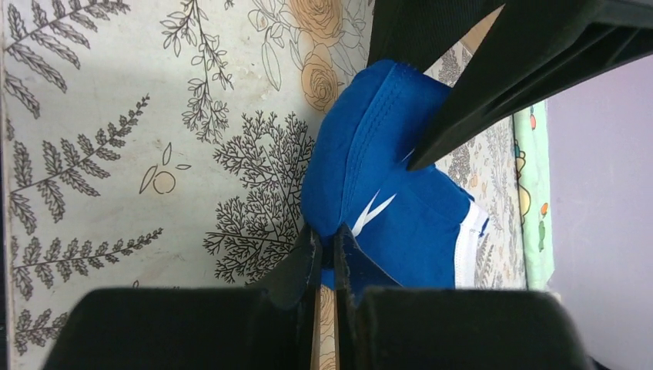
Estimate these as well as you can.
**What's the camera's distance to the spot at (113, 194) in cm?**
The depth is 9.9 centimeters.

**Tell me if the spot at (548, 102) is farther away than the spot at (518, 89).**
yes

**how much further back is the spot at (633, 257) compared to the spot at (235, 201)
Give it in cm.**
About 40.6 centimeters.

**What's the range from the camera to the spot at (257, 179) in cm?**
Roughly 13.7 centimeters from the viewpoint.

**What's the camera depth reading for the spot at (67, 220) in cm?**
Depth: 9.0 centimeters.

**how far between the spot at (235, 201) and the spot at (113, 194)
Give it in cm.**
~4.1 centimeters

